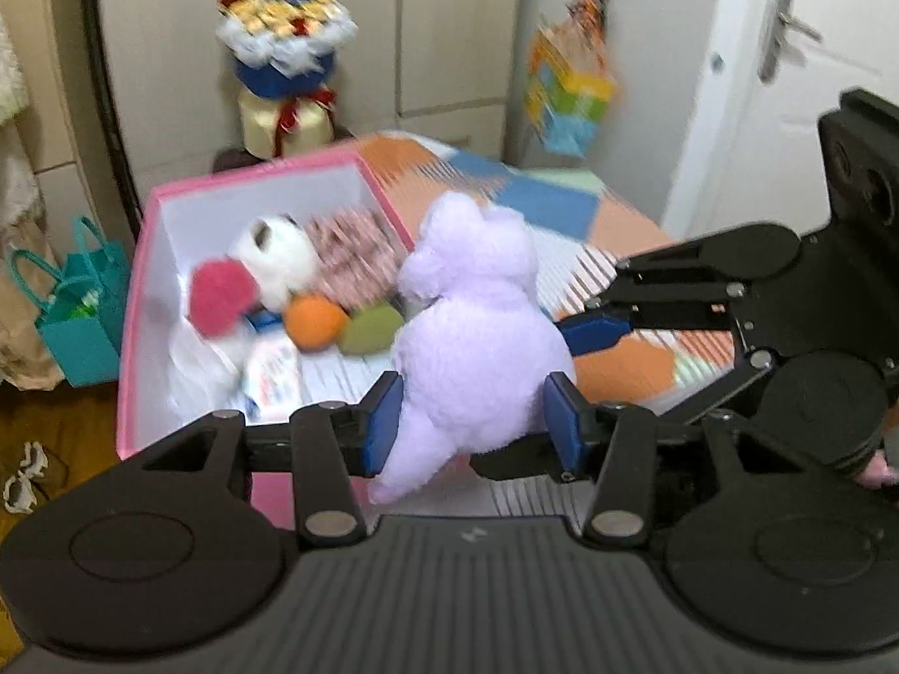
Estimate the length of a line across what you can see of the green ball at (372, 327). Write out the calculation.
Actual span: about 4.9 cm
Edges: (358, 356), (386, 301)
Span in pixels = sqrt((386 - 358)^2 + (356 - 301)^2) = 62 px
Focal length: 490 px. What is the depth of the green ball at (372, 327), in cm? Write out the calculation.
Distance = focal length * actual span / span in pixels = 490 * 4.9 / 62 = 38.7 cm
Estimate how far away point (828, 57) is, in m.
0.820
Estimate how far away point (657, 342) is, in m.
0.434
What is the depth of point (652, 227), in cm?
60.6
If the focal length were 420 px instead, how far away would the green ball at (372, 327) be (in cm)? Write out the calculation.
Distance = focal length * actual span / span in pixels = 420 * 4.9 / 62 = 33.2 cm
